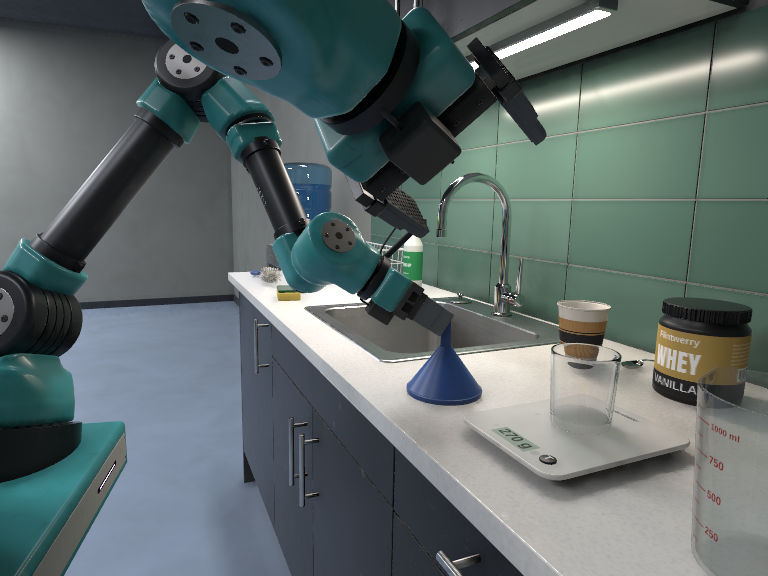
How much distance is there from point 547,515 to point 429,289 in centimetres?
128.8

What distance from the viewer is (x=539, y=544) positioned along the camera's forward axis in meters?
0.437

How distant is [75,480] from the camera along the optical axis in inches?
26.75

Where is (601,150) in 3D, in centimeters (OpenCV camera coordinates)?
(46.7, -29.5, 111.0)

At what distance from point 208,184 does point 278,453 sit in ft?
16.528

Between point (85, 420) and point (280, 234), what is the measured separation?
2.642 metres

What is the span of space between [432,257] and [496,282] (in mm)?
373

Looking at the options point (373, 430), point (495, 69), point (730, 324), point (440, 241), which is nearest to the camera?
point (495, 69)

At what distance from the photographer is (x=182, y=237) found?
593.8cm

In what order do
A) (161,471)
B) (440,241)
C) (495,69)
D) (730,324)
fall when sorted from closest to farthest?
(495,69)
(730,324)
(440,241)
(161,471)

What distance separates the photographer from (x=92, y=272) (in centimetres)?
561.9

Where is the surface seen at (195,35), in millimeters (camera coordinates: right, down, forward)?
(-84, -113, 231)

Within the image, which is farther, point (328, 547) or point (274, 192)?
point (328, 547)

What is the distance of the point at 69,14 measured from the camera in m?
4.868

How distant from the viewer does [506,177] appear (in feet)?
4.620

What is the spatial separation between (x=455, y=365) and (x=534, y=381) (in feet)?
0.552

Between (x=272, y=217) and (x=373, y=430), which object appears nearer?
(x=272, y=217)

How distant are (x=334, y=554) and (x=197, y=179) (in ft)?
18.187

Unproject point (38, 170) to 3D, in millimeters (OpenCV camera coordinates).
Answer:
(-3529, -1200, 5279)

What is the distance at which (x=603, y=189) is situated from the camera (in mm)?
1110

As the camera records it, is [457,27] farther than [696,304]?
Yes

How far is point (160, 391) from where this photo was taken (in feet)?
10.692

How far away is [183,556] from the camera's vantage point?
175.2cm
